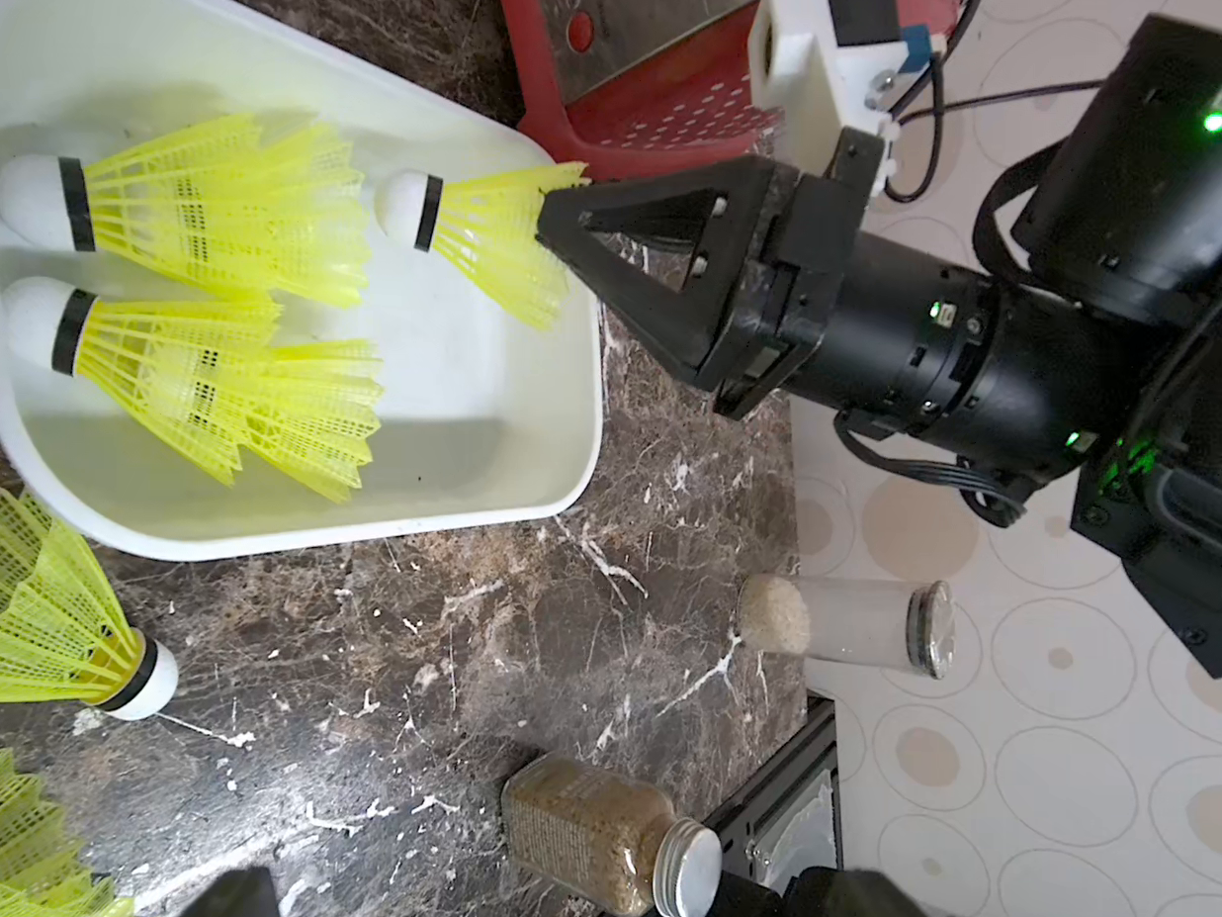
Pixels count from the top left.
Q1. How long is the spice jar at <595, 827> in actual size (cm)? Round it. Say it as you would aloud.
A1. twelve centimetres

